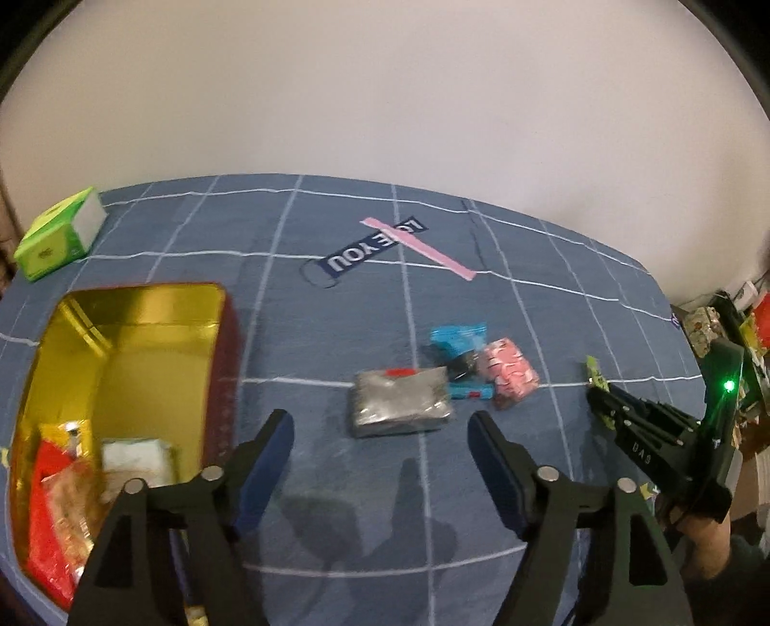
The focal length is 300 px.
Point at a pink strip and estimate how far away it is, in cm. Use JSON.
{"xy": [424, 248], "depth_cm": 30.2}
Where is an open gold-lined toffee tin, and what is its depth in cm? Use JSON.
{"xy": [159, 294], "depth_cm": 16.8}
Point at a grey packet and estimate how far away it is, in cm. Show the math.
Position in the image: (402, 402)
Opposite edges: (351, 405), (450, 397)
Size in pixels = √((450 − 351)² + (405 − 397)²) = 99 px
True size ≈ 6.1 cm
Distance = focal length × true size / size in pixels = 300 × 6.1 / 99 = 18.5 cm
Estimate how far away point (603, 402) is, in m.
0.20
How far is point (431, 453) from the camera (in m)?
0.18
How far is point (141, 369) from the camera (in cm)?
17.1
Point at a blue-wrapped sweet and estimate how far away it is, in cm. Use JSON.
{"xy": [457, 340], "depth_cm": 20.6}
